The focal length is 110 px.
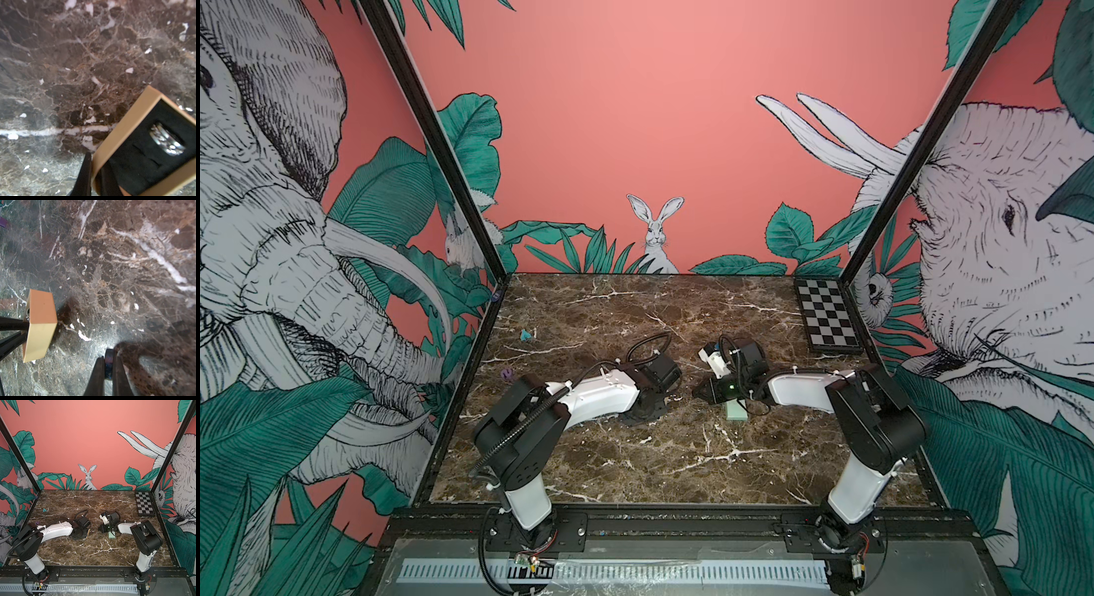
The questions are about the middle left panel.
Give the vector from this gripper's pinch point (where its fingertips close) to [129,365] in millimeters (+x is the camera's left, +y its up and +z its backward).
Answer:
(-21, -4, -3)

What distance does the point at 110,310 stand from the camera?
11.4 centimetres

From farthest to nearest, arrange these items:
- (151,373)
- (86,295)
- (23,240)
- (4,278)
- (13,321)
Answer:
(4,278) > (23,240) > (13,321) > (86,295) > (151,373)

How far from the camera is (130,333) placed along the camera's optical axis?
9.9 cm

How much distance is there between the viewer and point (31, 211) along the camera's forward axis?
26.7cm

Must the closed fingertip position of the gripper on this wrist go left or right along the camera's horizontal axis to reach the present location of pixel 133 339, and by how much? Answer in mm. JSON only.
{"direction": "right", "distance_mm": 24}

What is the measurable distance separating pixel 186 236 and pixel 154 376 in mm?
105

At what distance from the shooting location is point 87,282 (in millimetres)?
138

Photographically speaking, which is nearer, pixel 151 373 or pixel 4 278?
pixel 151 373

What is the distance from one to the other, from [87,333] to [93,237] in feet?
0.361

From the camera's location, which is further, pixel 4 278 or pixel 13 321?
pixel 4 278

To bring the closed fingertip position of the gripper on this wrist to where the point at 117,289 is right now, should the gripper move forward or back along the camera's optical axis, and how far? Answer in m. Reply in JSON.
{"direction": "forward", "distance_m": 0.018}

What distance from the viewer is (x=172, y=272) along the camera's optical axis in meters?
0.083

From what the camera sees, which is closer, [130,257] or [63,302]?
[130,257]

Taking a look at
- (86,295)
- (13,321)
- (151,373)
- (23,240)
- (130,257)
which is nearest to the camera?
(151,373)

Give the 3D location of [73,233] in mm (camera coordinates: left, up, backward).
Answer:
(35, 88, -165)

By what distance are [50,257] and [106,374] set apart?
0.187 metres

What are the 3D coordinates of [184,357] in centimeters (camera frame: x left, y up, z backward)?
(-6.2, -4.0, -7.3)

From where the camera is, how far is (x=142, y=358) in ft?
0.296

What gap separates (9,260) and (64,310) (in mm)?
278

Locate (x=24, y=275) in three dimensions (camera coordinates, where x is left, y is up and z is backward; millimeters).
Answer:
(160, 44, -256)

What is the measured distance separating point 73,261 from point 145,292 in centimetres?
10.8

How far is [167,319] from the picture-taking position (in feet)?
0.270

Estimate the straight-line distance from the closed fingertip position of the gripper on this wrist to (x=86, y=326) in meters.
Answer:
0.049

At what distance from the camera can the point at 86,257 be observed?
5.67 inches

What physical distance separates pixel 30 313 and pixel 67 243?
0.108m

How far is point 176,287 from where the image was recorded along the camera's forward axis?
8.1cm
